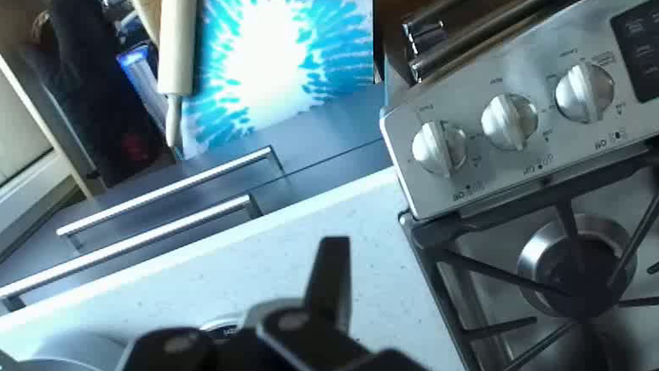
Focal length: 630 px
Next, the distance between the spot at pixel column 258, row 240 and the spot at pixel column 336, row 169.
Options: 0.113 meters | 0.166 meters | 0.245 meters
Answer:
0.166 meters
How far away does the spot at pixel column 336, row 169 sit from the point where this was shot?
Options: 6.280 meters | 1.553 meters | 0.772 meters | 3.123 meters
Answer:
0.772 meters
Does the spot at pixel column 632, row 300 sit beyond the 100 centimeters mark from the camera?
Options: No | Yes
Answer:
No
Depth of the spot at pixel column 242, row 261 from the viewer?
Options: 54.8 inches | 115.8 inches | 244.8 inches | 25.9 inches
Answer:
25.9 inches
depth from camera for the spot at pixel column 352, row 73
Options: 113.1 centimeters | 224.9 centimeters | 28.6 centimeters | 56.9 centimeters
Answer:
113.1 centimeters
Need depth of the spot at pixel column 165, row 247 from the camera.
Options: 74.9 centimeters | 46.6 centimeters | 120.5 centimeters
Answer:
74.9 centimeters
